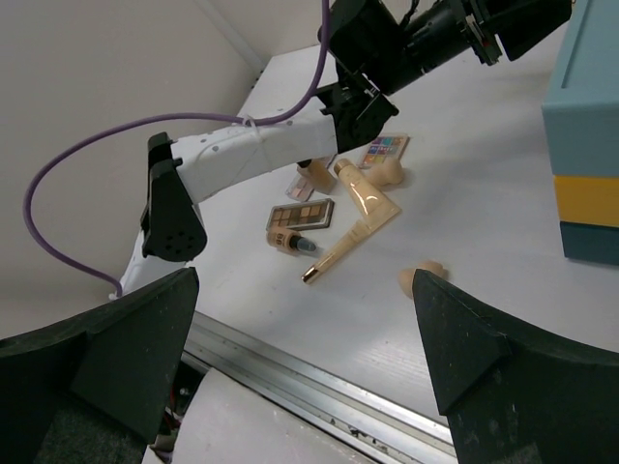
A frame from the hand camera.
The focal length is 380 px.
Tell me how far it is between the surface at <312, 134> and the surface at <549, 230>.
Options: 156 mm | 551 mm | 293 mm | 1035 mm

293 mm

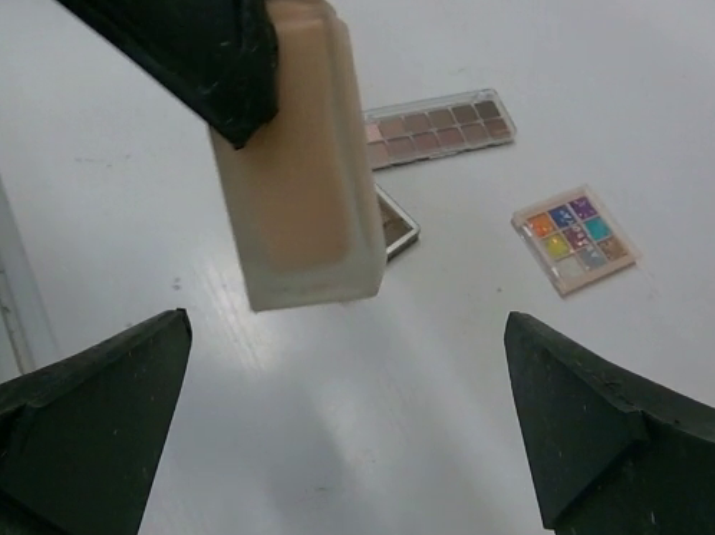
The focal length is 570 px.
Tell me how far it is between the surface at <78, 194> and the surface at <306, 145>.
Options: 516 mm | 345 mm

345 mm

